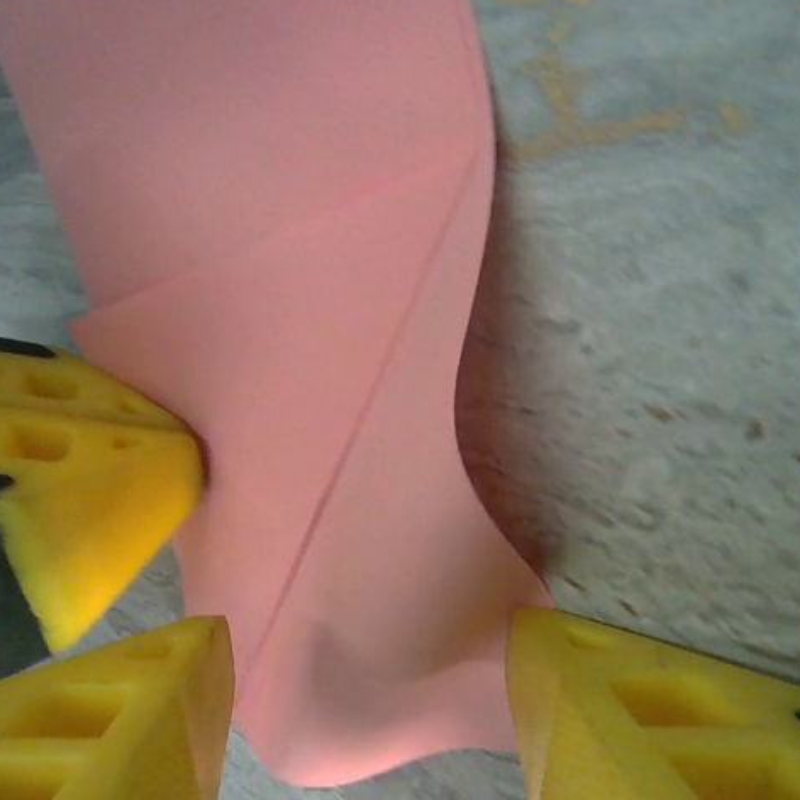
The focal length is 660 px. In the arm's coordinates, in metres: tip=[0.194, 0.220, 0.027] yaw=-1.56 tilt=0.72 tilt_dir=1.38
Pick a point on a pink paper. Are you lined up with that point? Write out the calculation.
Pink paper: pixel (265, 156)
Going straight down, the gripper lands at: (411, 611)
Gap right in the picture ≈ -0.029 m
Gap up in the picture ≈ 0.066 m
Picture right, in the arm's axes = (cos(yaw), sin(yaw)) = (cos(-1.56), sin(-1.56)) = (0.011, -1.000)
Picture up, in the arm's axes = (-sin(yaw), cos(yaw)) = (1.000, 0.011)
Move = gap right × picture right + gap up × picture up = -0.029 × (0.011, -1.000) + 0.066 × (1.000, 0.011) = (0.066, 0.030) m
Goal = tip + move = (0.194, 0.220) + (0.066, 0.030) = (0.260, 0.250) m
Length of the move = √(0.066² + 0.030²) = 0.072 m
Lined up (within 0.02 m)? 0.072 ≥ 0.02, so no
